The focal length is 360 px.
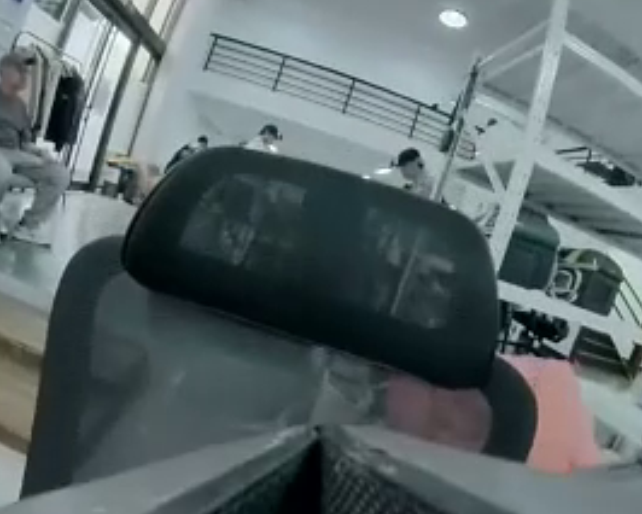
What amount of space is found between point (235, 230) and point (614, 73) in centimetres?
143.7

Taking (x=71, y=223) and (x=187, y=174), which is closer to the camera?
(x=187, y=174)

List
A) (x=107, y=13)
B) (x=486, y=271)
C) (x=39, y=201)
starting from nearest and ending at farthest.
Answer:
(x=486, y=271) < (x=39, y=201) < (x=107, y=13)

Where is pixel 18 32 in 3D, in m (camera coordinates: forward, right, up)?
(2.238, -2.570, 1.904)

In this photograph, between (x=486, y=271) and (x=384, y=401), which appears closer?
(x=486, y=271)

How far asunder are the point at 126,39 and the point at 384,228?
581.7cm

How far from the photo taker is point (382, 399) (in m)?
0.354

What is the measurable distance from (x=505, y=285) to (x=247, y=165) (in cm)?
102.0

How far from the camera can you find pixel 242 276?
13.12 inches

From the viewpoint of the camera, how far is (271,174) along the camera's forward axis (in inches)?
13.79

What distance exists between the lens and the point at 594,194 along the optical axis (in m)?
1.078

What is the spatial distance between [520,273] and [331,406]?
108.4 centimetres

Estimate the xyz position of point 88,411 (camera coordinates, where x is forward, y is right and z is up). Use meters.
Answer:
(0.328, -0.243, -0.164)

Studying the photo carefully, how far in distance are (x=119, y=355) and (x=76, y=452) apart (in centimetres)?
11.9

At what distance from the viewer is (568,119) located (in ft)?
5.068

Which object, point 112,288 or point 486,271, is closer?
point 486,271

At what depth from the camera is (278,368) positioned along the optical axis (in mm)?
359

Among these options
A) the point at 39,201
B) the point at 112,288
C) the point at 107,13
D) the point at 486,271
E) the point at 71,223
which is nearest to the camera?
the point at 486,271

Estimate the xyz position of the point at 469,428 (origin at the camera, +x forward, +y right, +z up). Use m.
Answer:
(0.358, 0.159, -0.184)

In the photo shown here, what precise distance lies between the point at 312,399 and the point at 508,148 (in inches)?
45.14

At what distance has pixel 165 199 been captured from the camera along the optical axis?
1.010 ft

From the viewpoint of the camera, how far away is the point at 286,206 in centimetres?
34.4

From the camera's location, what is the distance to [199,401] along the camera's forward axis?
0.349m
